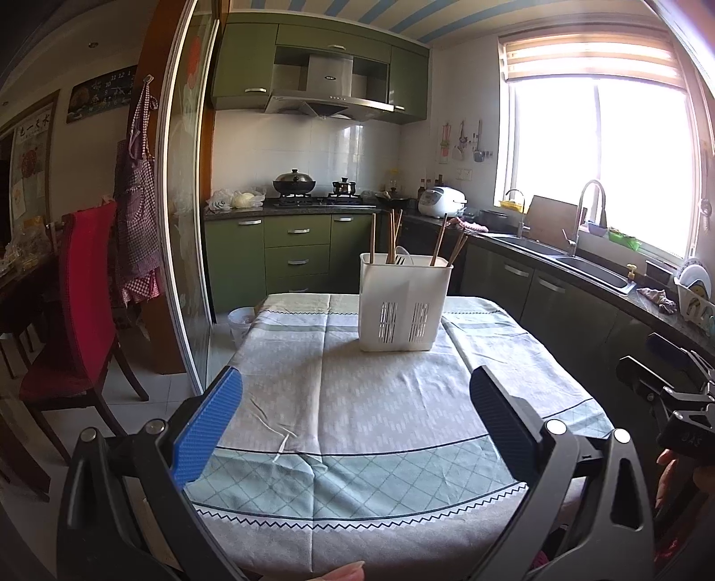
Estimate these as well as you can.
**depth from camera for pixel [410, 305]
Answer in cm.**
It's 43.0cm away.

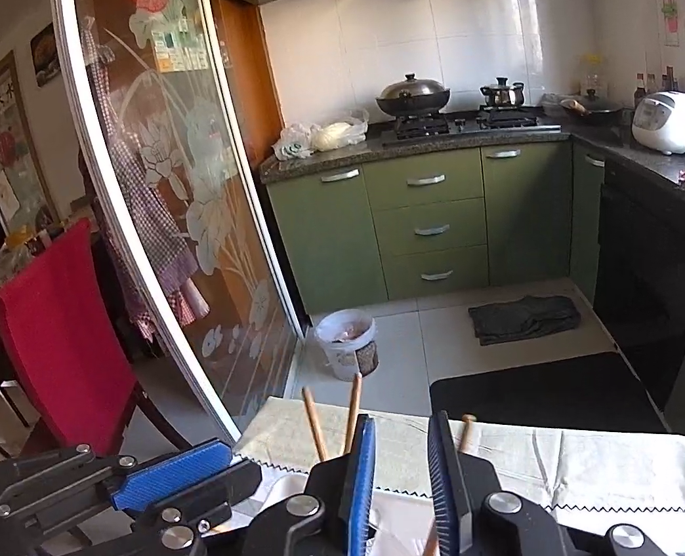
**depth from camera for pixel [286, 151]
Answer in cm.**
It's 174.8cm away.

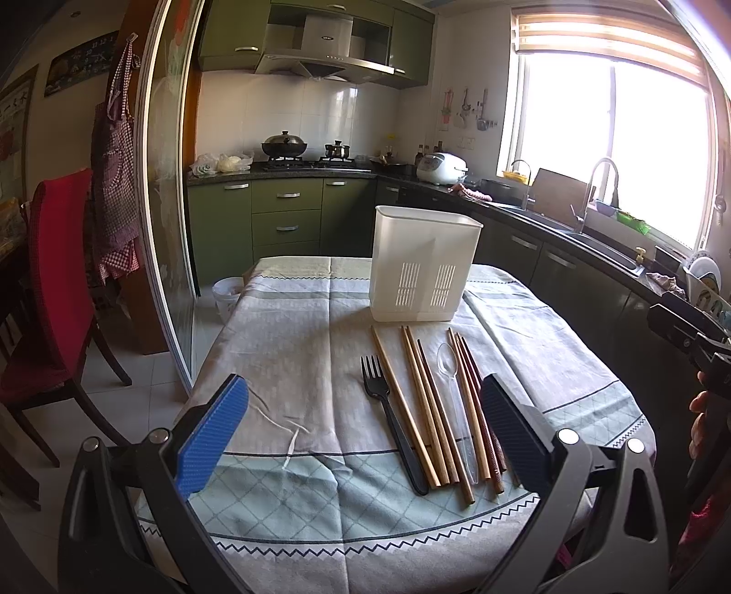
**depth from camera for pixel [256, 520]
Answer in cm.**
It's 15.4cm away.

